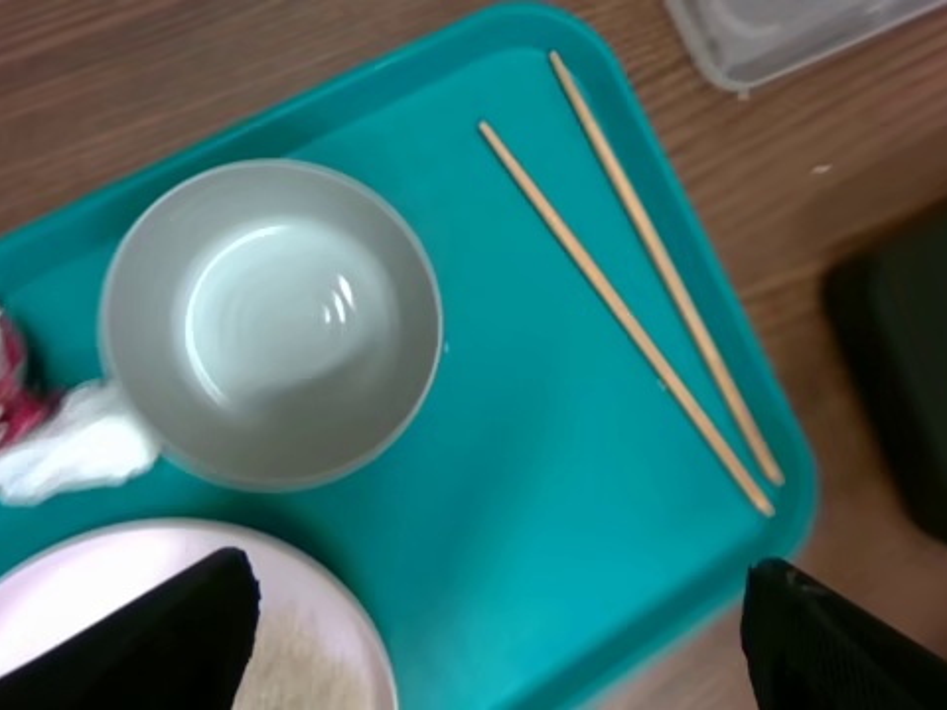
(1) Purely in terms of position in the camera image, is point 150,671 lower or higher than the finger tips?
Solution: Lower.
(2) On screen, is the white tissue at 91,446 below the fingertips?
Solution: No.
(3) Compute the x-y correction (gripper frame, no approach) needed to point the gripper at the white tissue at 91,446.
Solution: Left 15.1 cm; down 6.1 cm.
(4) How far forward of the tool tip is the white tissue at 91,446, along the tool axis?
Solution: 12.5 cm.
